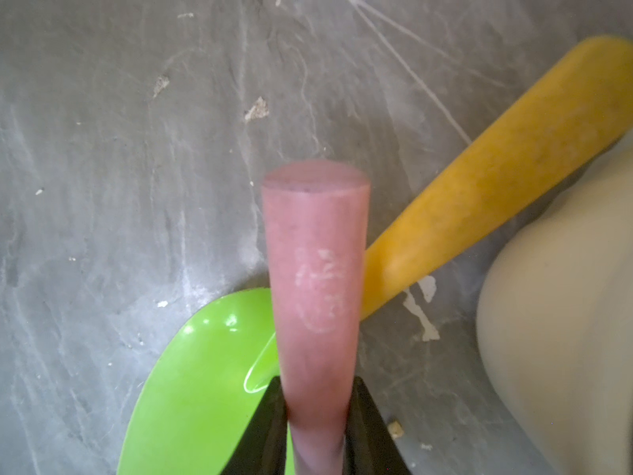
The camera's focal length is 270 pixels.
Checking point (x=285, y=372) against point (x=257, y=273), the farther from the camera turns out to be point (x=257, y=273).
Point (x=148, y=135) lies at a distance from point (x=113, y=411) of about 12 centimeters.
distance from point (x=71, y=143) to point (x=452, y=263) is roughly 17 centimeters
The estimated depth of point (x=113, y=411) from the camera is 12 centimeters.
